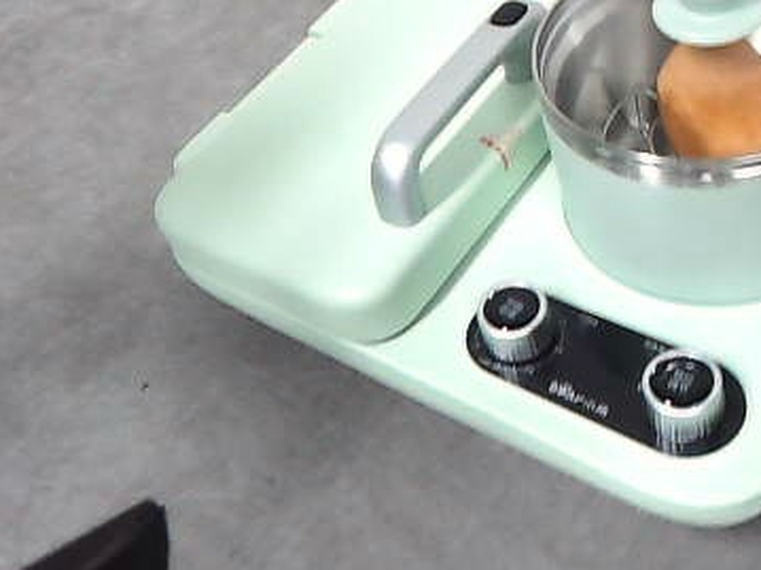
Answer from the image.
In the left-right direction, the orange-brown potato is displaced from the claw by 9.9 centimeters to the right.
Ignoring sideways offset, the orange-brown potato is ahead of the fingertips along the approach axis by 30.4 centimeters.
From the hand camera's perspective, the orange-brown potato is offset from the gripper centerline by 0.6 centimeters up.
